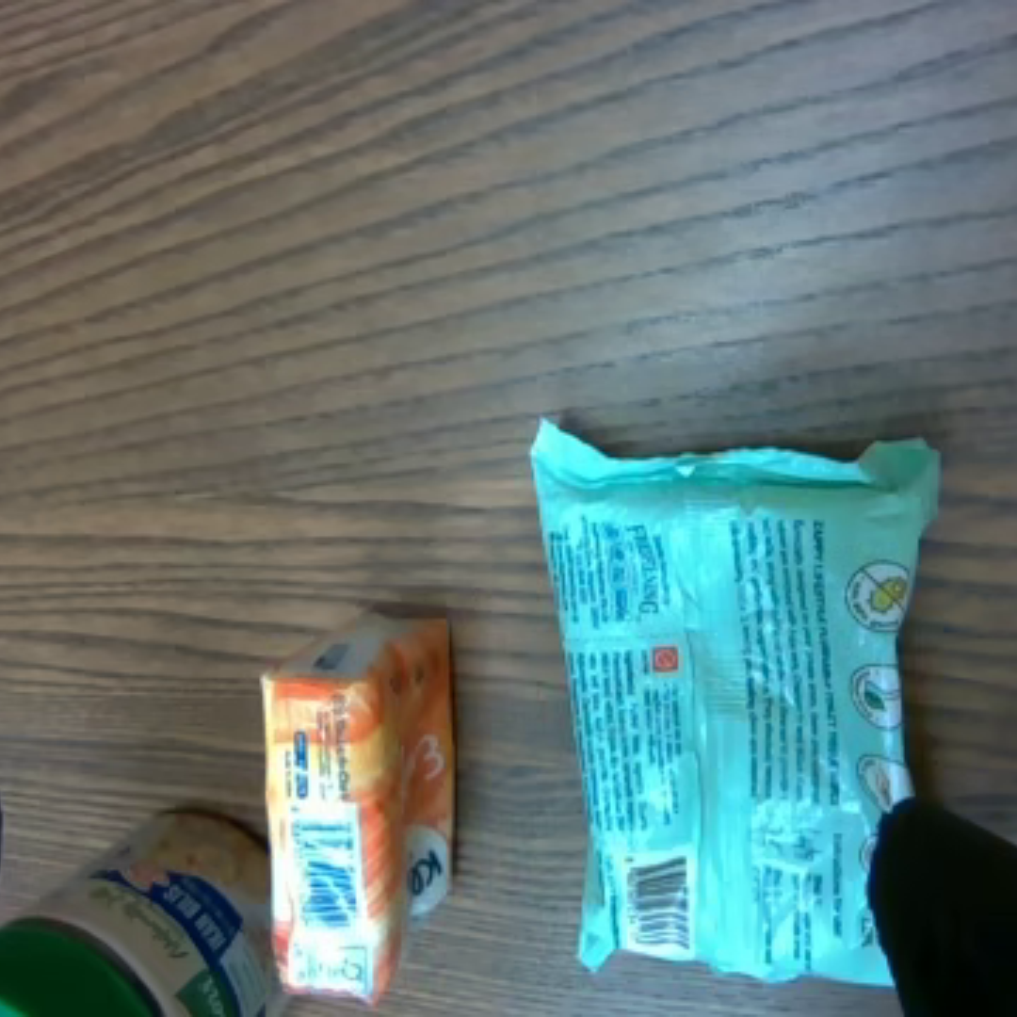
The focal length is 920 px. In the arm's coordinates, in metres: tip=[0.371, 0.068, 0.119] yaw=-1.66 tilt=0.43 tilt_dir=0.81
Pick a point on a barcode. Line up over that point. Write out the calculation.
Barcode: at (323, 837)
Spot straight below the gripper: (606, 598)
Offset right in the picture ≈ -0.053 m
Offset up in the picture ≈ -0.050 m
Picture right, in the arm's axes = (cos(yaw), sin(yaw)) = (cos(-1.66), sin(-1.66)) = (-0.089, -0.996)
Picture up, in the arm's axes = (-sin(yaw), cos(yaw)) = (0.996, -0.089)
Move = offset right × picture right + offset up × picture up = -0.053 × (-0.089, -0.996) + (-0.050) × (0.996, -0.089) = (-0.045, 0.057) m
Goal = tip + move = (0.371, 0.068) + (-0.045, 0.057) = (0.326, 0.125) m
Length of the move = √((-0.045)² + 0.057²) = 0.073 m
Lined up already (within 0.02 m)? 0.073 ≥ 0.02, so no
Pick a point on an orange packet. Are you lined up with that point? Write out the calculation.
Orange packet: at (363, 690)
Spot straight below the gripper: (606, 598)
Offset right in the picture ≈ -0.046 m
Offset up in the picture ≈ -0.018 m
Picture right, in the arm's axes = (cos(yaw), sin(yaw)) = (cos(-1.66), sin(-1.66)) = (-0.089, -0.996)
Picture up, in the arm's axes = (-sin(yaw), cos(yaw)) = (0.996, -0.089)
Move = offset right × picture right + offset up × picture up = -0.046 × (-0.089, -0.996) + (-0.018) × (0.996, -0.089) = (-0.014, 0.047) m
Goal = tip + move = (0.371, 0.068) + (-0.014, 0.047) = (0.357, 0.115) m
Length of the move = √((-0.014)² + 0.047²) = 0.049 m
Lined up (within 0.02 m)? 0.049 ≥ 0.02, so no
